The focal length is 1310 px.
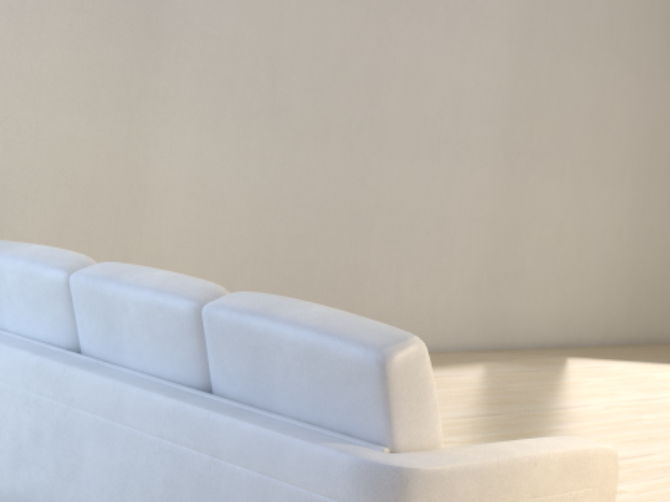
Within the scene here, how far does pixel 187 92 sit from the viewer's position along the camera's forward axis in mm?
7229

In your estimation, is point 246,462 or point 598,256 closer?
point 246,462

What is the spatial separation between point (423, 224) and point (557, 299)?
73.1 inches

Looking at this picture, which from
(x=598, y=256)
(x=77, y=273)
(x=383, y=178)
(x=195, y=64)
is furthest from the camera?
(x=598, y=256)

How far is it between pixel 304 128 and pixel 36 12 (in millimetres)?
2038

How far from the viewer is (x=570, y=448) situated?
3.30 metres

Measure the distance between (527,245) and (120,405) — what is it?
6.78 m

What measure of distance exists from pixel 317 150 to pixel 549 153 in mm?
2554

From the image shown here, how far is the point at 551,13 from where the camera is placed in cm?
971

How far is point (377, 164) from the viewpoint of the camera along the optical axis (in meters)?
8.50

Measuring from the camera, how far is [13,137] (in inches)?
253

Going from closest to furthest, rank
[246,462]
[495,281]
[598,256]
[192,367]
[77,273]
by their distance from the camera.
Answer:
1. [246,462]
2. [192,367]
3. [77,273]
4. [495,281]
5. [598,256]

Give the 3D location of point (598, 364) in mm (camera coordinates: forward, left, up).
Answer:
(9635, -1918, -830)

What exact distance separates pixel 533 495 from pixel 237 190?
4651mm

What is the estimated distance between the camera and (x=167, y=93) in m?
7.12

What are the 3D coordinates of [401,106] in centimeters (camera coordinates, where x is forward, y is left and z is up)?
(860, -43, 94)

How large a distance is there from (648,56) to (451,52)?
8.50ft

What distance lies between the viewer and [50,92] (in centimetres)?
656

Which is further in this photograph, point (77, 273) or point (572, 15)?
point (572, 15)

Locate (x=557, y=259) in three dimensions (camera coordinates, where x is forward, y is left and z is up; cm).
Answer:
(1022, -171, -7)

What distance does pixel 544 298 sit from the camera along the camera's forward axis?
33.3 ft

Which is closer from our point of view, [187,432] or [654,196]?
[187,432]

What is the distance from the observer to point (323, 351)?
10.0 ft
